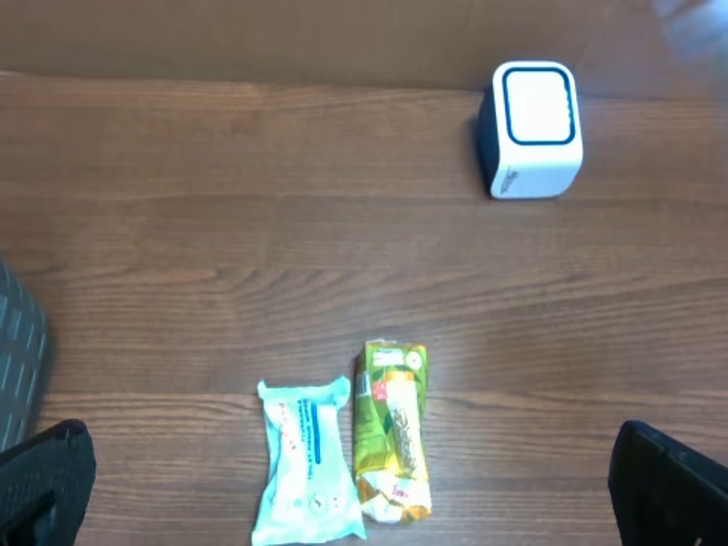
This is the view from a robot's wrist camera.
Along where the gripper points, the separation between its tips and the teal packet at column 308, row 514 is 17.9 cm.
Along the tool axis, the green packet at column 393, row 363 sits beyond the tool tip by 25.6 cm.
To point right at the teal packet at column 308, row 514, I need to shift 2.6 cm left and 25.0 cm down.
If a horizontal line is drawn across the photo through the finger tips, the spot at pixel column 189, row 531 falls below it.
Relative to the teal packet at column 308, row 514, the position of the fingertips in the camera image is higher.
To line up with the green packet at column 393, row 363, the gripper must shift right.
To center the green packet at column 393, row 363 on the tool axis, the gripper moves 4.0 cm right and 16.8 cm down.
